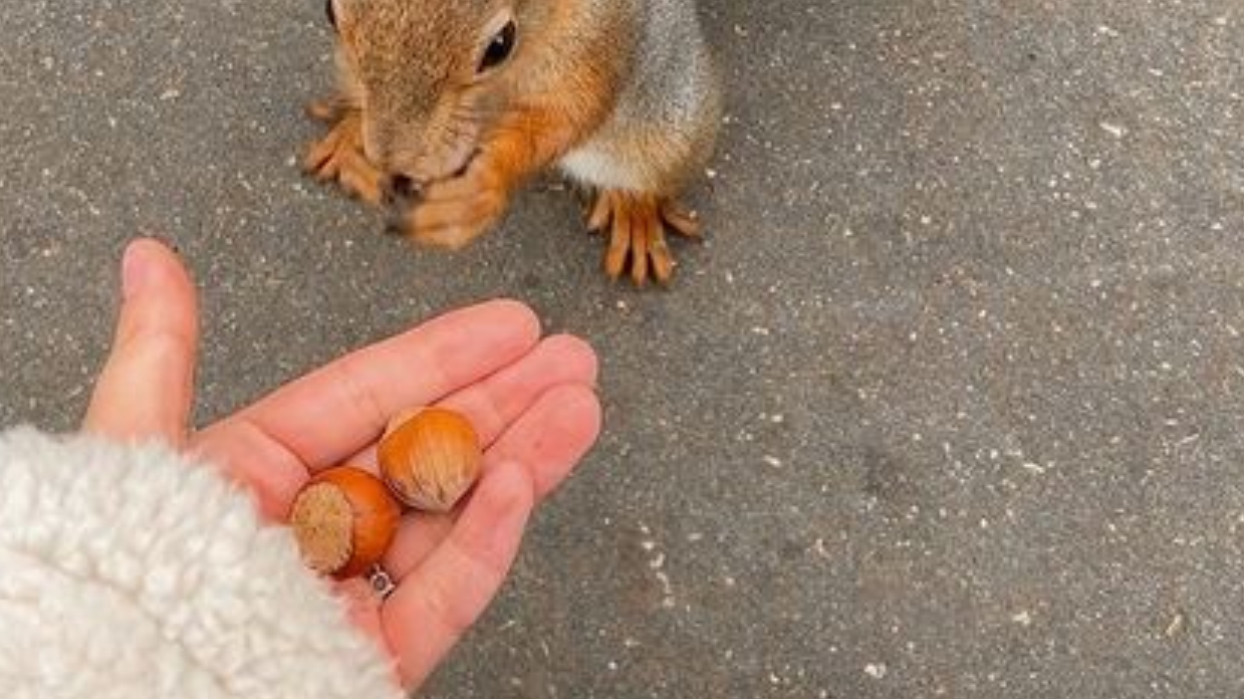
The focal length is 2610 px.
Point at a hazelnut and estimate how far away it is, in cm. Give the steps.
Position in the image: (429, 459)
Edge pixels: (417, 507), (447, 408)
Size in pixels = sqrt((447 - 417)^2 + (507 - 408)^2) = 103 px
True size: about 2.2 cm
Depth = focal length * true size / size in pixels = 2610 * 2.2 / 103 = 55.7 cm
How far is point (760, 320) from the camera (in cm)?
68.5
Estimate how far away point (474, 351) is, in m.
0.57
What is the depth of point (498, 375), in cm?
57.9
